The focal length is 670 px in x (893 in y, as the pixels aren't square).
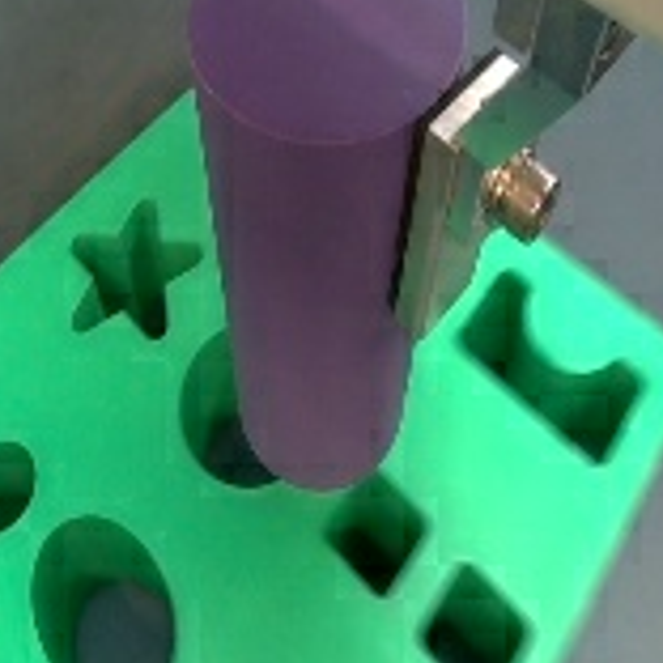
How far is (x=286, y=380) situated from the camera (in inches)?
5.82

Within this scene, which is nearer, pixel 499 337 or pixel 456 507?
pixel 456 507

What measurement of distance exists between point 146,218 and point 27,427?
0.09 m

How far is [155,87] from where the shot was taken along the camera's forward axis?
353 mm

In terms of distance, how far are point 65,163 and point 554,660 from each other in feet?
0.88

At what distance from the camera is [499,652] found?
0.23m

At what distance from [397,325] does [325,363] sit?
0.65 inches

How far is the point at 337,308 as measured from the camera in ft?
0.42

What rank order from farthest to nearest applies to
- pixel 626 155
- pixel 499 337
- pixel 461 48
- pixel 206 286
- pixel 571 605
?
pixel 626 155, pixel 499 337, pixel 206 286, pixel 571 605, pixel 461 48

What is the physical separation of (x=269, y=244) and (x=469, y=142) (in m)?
0.04

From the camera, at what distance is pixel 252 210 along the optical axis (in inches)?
4.57

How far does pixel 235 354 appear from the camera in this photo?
0.16 metres

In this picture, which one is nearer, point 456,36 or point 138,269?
point 456,36

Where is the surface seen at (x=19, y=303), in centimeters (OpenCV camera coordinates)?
(-12.4, -0.8, 25.5)

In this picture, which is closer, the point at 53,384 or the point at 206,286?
the point at 53,384

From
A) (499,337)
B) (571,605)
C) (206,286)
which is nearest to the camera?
(571,605)

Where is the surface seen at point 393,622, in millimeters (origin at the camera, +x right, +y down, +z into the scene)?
(19, 68, 207)

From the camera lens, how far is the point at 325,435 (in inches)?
6.35

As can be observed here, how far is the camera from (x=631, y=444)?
23.7cm

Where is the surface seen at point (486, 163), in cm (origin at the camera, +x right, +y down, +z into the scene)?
(2.4, -1.9, 10.3)

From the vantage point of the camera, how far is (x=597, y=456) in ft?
0.89

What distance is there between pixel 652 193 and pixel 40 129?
0.31 meters

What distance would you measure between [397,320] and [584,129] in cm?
28.5
